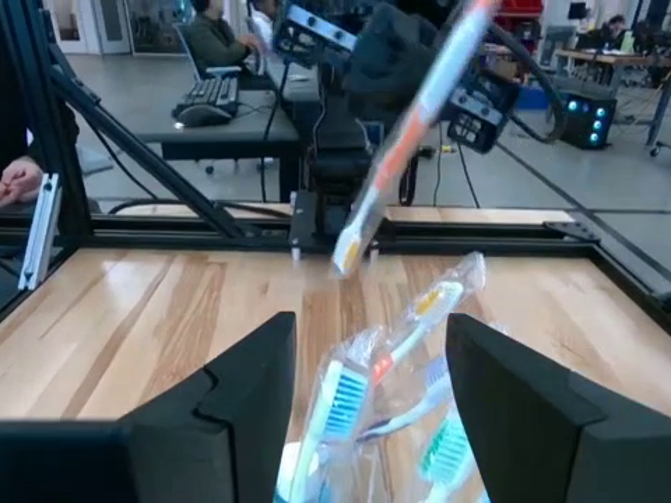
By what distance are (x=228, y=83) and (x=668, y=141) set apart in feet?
15.660

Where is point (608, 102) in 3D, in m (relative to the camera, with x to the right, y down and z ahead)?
(2.571, -1.401, 4.282)

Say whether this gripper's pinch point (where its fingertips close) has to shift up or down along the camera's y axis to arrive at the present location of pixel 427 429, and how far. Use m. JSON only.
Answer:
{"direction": "down", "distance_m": 0.125}

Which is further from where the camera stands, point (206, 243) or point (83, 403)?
point (206, 243)

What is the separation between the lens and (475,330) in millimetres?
91

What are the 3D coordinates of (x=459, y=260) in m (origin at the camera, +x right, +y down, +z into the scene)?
(0.169, 0.013, 0.626)

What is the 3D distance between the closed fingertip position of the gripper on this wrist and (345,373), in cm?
6.0

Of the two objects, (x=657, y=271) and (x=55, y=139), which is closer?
(x=55, y=139)

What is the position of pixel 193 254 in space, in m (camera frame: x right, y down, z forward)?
(-0.191, 0.005, 0.606)

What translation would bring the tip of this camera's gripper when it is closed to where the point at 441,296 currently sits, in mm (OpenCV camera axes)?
(50, 7, 145)

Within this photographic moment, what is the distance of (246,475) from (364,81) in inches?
10.64

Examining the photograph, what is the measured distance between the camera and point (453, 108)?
0.338 m

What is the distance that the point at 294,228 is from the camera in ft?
2.077

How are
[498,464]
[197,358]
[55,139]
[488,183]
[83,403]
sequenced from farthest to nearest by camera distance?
[488,183] > [55,139] > [197,358] > [83,403] > [498,464]

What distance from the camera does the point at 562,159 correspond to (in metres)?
4.123

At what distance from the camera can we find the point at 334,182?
596mm

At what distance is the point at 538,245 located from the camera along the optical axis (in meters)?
0.638

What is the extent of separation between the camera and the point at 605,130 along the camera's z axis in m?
4.399

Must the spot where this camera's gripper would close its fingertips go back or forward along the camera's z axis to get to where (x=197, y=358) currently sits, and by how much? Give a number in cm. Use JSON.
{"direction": "forward", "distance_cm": 32.0}

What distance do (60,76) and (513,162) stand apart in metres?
3.963

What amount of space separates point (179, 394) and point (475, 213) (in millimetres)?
743

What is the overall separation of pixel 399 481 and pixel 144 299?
340 mm

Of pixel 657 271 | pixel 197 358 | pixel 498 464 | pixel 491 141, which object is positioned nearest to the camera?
pixel 498 464

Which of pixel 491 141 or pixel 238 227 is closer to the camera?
pixel 491 141

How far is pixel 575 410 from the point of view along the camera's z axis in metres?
0.061

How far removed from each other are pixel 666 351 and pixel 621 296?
10.1cm

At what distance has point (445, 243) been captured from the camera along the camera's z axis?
2.078 feet
